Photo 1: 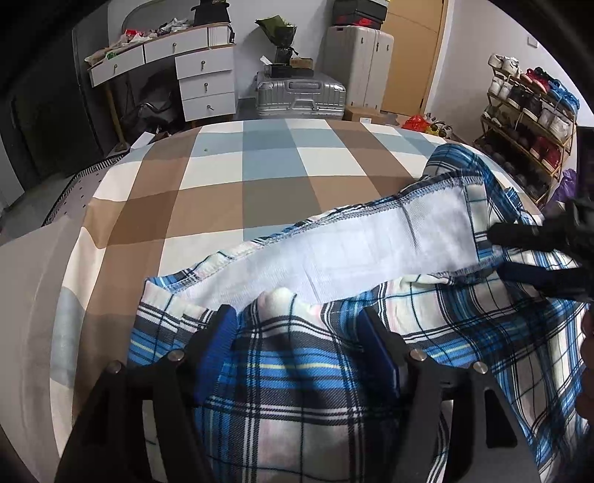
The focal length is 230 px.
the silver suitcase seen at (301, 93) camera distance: 93.5 centimetres
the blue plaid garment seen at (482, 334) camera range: 10.8 centimetres
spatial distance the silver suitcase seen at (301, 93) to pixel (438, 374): 121.7 centimetres
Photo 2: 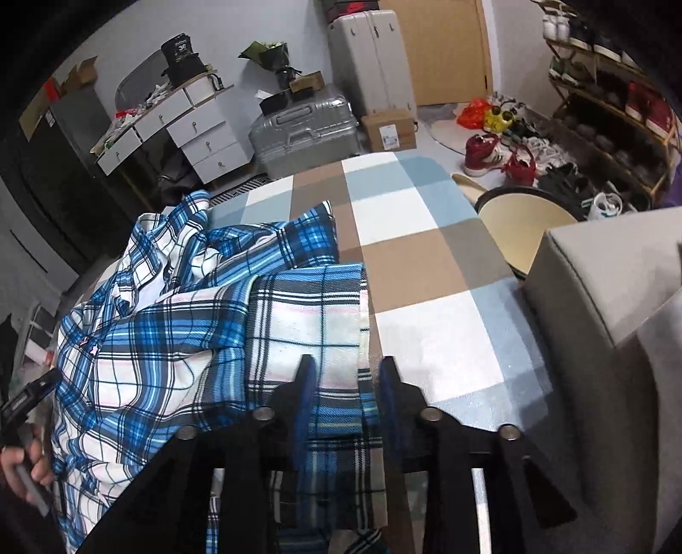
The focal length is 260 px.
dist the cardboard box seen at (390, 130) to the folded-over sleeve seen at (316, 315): 116.5 centimetres
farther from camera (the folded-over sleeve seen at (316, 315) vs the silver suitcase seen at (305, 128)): the silver suitcase
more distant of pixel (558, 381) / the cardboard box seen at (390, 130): the cardboard box seen at (390, 130)
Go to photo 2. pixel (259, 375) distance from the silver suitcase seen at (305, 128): 112.8 centimetres
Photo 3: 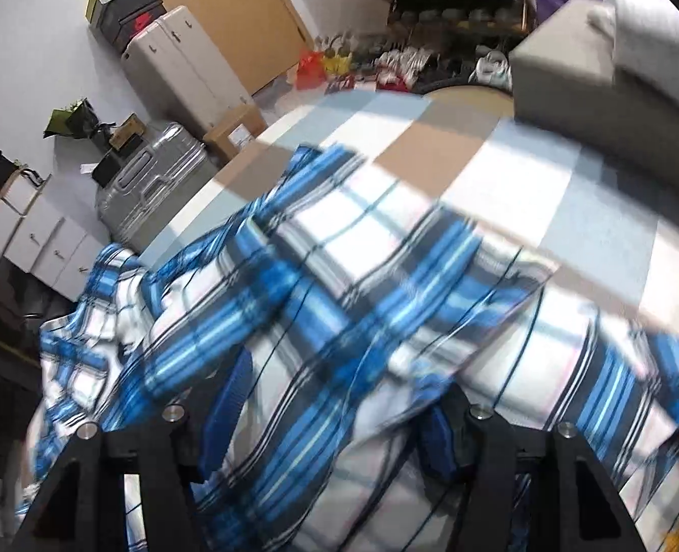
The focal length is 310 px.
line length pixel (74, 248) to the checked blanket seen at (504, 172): 152.0 centimetres
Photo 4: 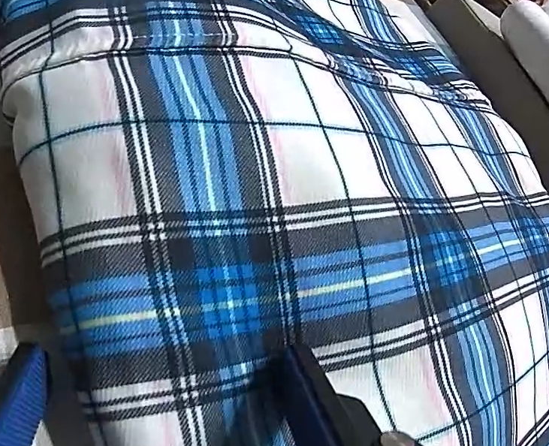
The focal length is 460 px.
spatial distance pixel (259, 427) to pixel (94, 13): 13.3 centimetres
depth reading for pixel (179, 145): 12.3 centimetres
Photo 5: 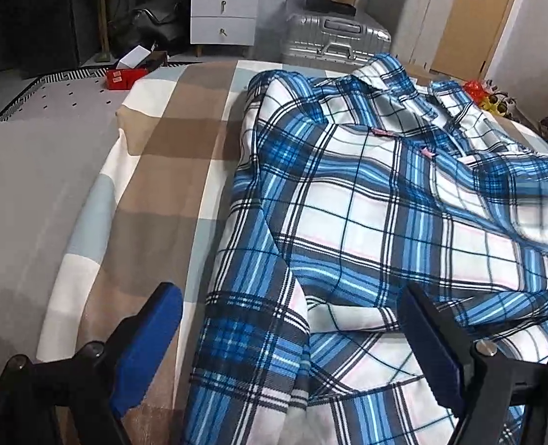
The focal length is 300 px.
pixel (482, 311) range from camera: 14.7 centimetres
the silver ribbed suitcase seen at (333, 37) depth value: 107.6 centimetres
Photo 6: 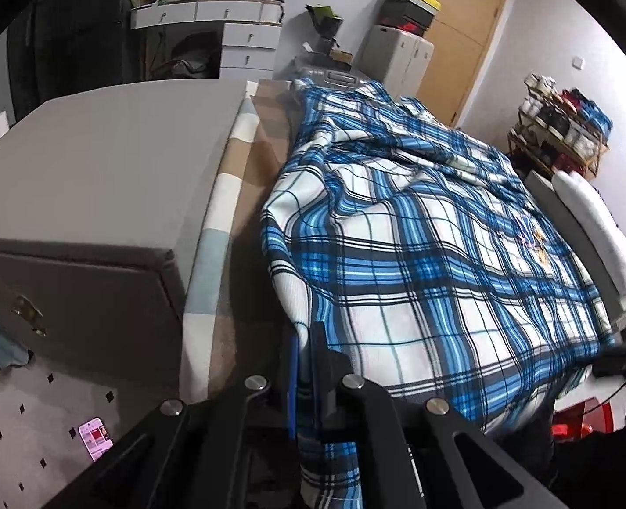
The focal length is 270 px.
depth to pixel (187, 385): 11.1 centimetres
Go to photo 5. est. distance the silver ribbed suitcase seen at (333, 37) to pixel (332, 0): 39.5 centimetres
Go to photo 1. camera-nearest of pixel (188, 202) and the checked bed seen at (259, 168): pixel (188, 202)
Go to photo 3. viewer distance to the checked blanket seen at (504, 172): 18.0 centimetres
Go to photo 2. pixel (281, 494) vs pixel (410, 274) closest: pixel (281, 494)
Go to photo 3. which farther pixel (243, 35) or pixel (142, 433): pixel (243, 35)
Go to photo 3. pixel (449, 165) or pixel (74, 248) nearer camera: pixel (449, 165)
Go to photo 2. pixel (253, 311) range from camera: 14.2 centimetres
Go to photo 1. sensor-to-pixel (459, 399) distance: 5.3 centimetres
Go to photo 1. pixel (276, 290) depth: 11.5 centimetres
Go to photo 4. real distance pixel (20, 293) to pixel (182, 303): 5.1 centimetres
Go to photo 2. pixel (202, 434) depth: 6.7 centimetres
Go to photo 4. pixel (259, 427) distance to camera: 10.7 centimetres
